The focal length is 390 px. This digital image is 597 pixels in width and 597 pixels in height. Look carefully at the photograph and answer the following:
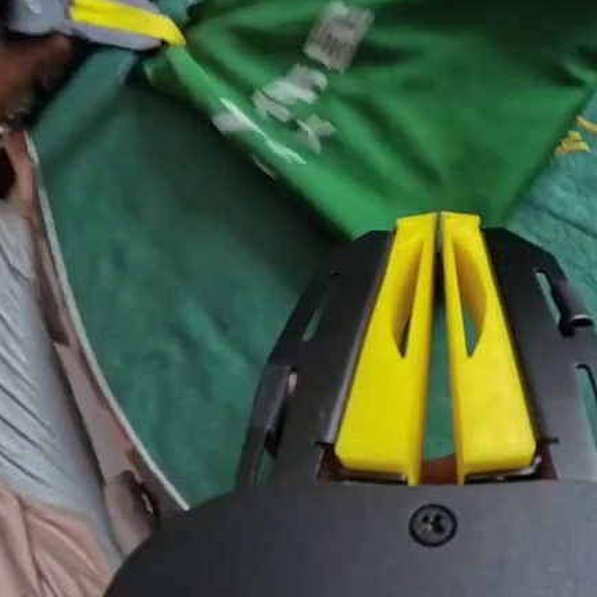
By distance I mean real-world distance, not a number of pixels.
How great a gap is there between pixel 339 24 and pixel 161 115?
0.793ft

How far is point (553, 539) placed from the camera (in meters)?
0.041

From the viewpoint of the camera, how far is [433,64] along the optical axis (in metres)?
0.272

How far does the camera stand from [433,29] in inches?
10.74

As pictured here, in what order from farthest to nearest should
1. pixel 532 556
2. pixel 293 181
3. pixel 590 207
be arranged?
pixel 293 181, pixel 590 207, pixel 532 556

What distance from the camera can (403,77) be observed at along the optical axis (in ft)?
0.930

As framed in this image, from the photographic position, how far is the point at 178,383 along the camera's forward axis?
32.7cm

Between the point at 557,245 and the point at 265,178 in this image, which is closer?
the point at 557,245

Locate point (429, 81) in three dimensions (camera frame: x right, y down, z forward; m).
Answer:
(0.099, -0.178, 0.272)

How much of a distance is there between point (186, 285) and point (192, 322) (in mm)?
35

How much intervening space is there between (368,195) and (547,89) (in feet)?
0.558

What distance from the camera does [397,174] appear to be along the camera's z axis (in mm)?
270

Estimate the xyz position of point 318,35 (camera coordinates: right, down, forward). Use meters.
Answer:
(0.004, -0.254, 0.332)

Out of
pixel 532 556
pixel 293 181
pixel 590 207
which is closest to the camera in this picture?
pixel 532 556

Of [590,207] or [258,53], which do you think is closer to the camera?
[590,207]

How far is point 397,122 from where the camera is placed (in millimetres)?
279

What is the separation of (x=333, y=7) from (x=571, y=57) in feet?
0.812

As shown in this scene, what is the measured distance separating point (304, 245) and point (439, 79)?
0.175m

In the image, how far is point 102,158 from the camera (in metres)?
0.481

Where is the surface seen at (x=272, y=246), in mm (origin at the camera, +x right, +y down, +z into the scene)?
(-21, -40, 313)

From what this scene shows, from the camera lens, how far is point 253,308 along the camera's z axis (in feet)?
1.011

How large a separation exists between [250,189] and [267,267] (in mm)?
78
